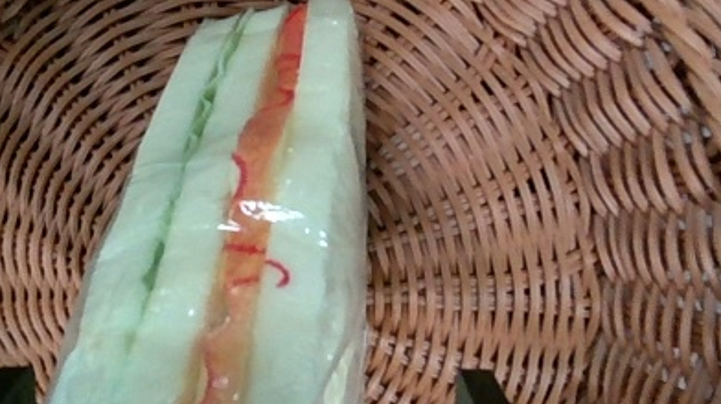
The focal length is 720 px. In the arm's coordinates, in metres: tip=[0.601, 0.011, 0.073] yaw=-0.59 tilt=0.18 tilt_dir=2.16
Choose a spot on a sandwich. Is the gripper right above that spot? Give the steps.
Sandwich: at (236, 325)
Spot straight below the gripper: (251, 379)
Gap right in the picture ~ 0.005 m, ignoring height (the point only appears left of the landing spot because of the viewpoint)
Gap up in the picture ~ 0.023 m
Picture right, in the arm's axes = (cos(yaw), sin(yaw)) = (cos(-0.59), sin(-0.59)) = (0.831, -0.556)
Picture up, in the arm's axes = (-sin(yaw), cos(yaw)) = (0.556, 0.831)
Move = gap right * picture right + gap up * picture up = 0.005 * (0.831, -0.556) + 0.023 * (0.556, 0.831) = (0.017, 0.016) m
New position = tip + move = (0.601, 0.011) + (0.017, 0.016) = (0.618, 0.027) m
Length of the move = sqrt(0.017**2 + 0.016**2) = 0.023 m
Lined up (within 0.02 m)? 0.023 >= 0.02, so no
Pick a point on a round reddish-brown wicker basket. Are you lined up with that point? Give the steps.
Round reddish-brown wicker basket: at (576, 162)
Spot straight below the gripper: (251, 379)
Gap right in the picture ~ 0.083 m
Gap up in the picture ~ 0.043 m
Picture right, in the arm's axes = (cos(yaw), sin(yaw)) = (cos(-0.59), sin(-0.59)) = (0.831, -0.556)
Picture up, in the arm's axes = (-sin(yaw), cos(yaw)) = (0.556, 0.831)
Move = gap right * picture right + gap up * picture up = 0.083 * (0.831, -0.556) + 0.043 * (0.556, 0.831) = (0.093, -0.010) m
New position = tip + move = (0.601, 0.011) + (0.093, -0.010) = (0.694, 0.001) m
Length of the move = sqrt(0.093**2 + (-0.010)**2) = 0.094 m
Lined up (within 0.02 m)? 0.094 >= 0.02, so no
